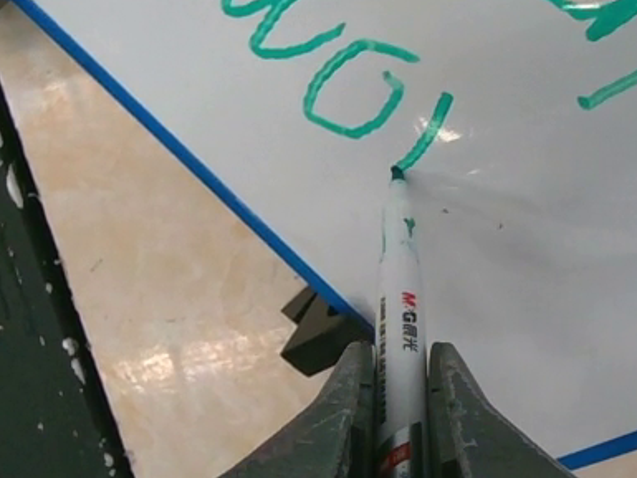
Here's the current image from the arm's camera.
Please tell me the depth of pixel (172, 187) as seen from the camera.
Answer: approx. 0.257 m
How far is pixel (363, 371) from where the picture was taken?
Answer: approx. 0.119 m
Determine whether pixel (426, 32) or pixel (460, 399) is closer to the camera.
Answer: pixel (460, 399)
